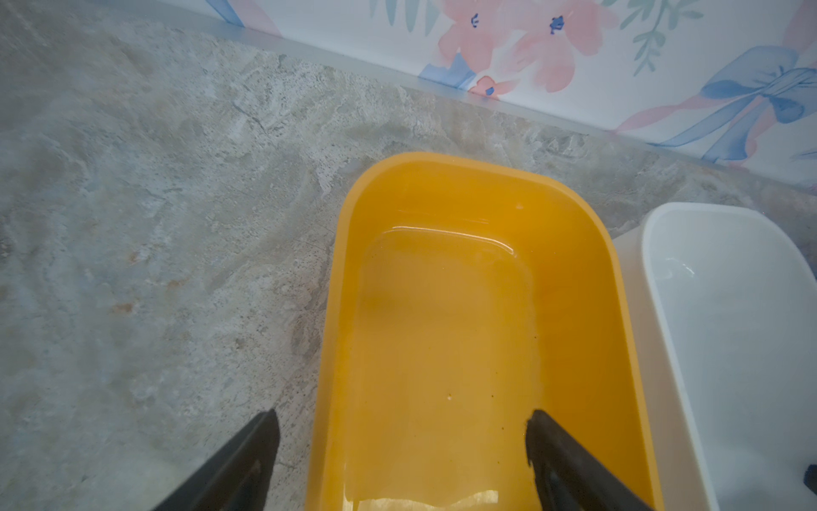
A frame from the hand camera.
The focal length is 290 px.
1. does the yellow tub at (478, 320) fall within 20 centimetres of gripper tips
(yes/no)
Yes
